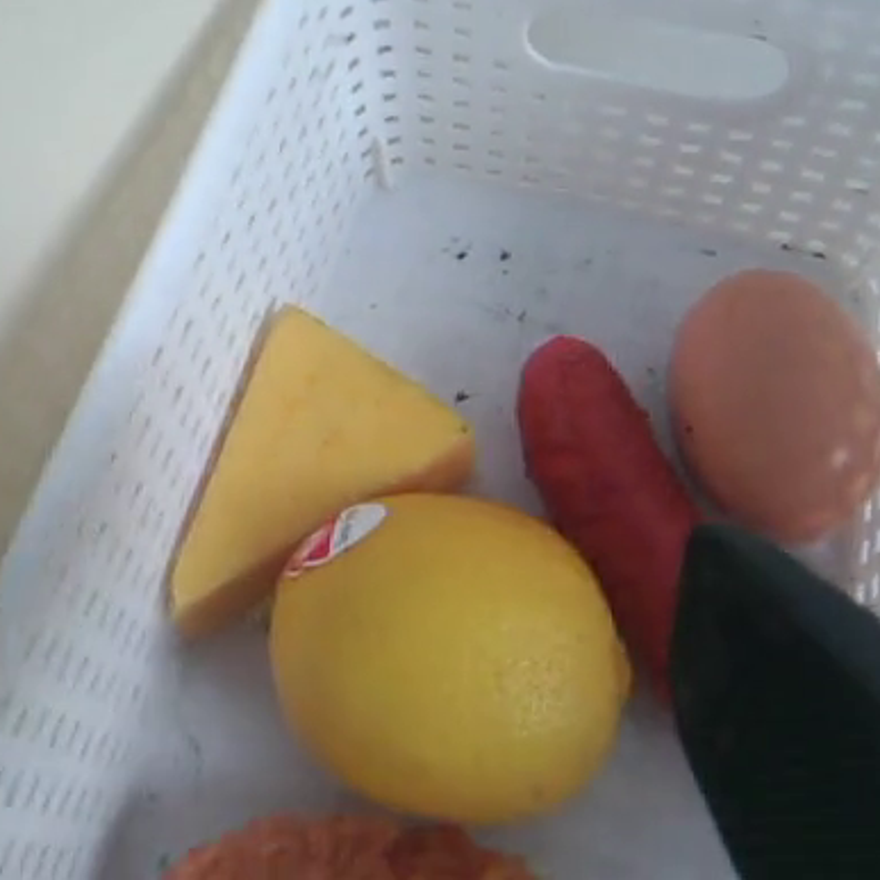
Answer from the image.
Which of the two gets the smaller horizontal pixel coordinate, the yellow triangular cheese wedge or the egg near (776, 385)? -> the yellow triangular cheese wedge
Were the wrist camera rolled upside down about its lens axis, would the egg near (776, 385) show up to the right or left of the yellow triangular cheese wedge? -> left
